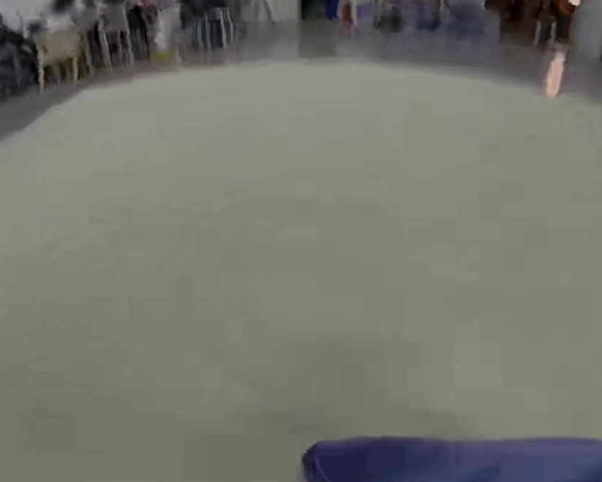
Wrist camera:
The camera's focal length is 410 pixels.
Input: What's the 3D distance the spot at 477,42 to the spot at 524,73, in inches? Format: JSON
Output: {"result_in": 54.2}
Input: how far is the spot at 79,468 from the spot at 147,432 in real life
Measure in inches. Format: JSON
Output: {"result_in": 2.3}
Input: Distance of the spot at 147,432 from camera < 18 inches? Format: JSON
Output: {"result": true}
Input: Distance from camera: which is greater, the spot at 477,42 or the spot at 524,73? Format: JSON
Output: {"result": "spot at 477,42"}
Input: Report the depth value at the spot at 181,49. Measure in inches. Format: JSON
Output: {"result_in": 170.7}
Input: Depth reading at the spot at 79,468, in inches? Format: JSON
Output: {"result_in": 9.2}
